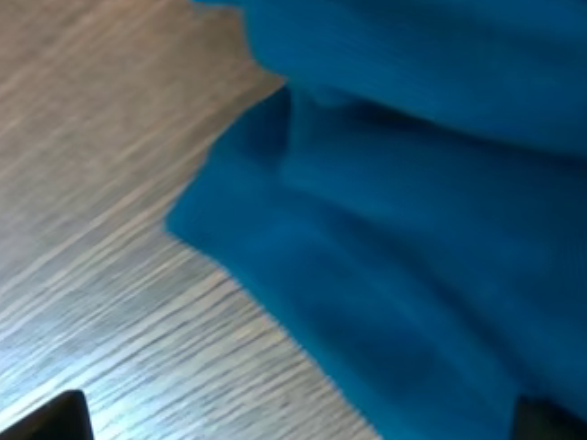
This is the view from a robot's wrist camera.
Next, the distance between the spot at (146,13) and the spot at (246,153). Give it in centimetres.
approx. 4cm

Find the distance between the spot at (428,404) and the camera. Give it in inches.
approx. 5in

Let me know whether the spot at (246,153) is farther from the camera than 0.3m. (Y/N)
N

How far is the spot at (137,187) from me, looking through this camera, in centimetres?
approx. 14cm

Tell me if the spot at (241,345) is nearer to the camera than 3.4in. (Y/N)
N

